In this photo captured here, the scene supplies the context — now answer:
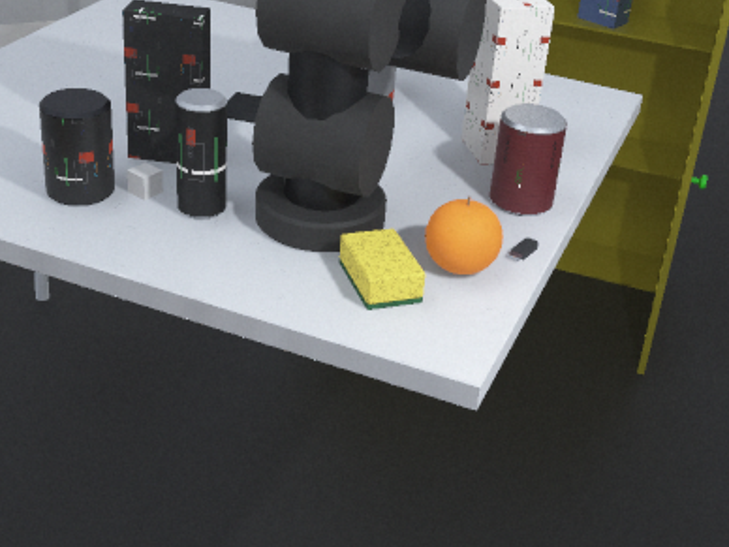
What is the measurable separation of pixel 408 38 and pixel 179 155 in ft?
0.884

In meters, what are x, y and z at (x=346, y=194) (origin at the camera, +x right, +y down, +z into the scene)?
(-0.019, -0.084, 1.196)

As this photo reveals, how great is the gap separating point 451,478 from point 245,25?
2.860ft

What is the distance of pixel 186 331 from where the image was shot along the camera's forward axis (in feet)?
7.726

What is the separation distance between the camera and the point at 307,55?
43.69 inches

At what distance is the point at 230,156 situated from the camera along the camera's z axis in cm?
136.2

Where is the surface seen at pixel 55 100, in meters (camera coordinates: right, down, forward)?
(-0.326, -0.183, 1.202)

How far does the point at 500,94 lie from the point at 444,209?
258mm

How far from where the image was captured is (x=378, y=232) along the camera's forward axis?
1167 millimetres

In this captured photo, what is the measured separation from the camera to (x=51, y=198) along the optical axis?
1239mm

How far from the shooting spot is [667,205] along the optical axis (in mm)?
2657

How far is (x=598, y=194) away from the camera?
2.705 m

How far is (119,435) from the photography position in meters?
2.075

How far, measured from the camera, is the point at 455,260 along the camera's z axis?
1138 mm

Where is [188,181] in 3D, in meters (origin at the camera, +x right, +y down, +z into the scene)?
(-0.186, -0.098, 1.205)
